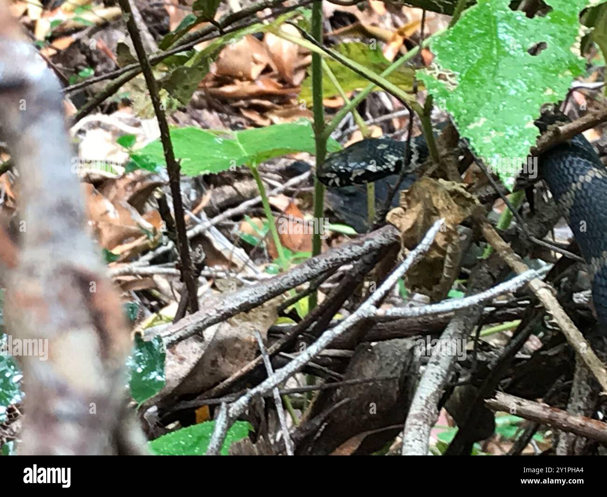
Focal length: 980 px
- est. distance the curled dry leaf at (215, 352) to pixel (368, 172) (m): 0.318
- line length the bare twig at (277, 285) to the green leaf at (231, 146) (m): 0.139
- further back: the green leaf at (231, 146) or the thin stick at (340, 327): green leaf
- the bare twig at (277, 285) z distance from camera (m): 0.456
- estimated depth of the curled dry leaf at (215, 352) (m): 0.486
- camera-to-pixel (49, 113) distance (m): 0.282
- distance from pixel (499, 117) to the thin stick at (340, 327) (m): 0.104
